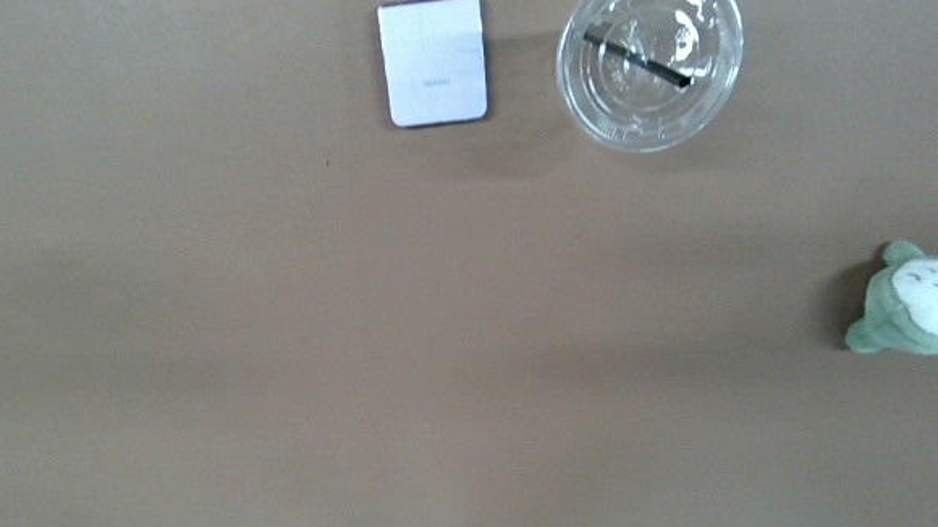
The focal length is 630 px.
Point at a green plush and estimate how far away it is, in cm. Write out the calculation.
Position in the image: (899, 319)
Opposite edges: (891, 348), (896, 241)
Apparent span = sqrt((896 - 891)**2 + (348 - 241)**2) = 107 px
Physical span ~ 8.7 cm
Depth = focal length * physical span / apparent span = 630 * 8.7 / 107 = 51.2 cm
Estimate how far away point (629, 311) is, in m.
0.55
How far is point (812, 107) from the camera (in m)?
0.47
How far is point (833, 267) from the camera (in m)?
0.52
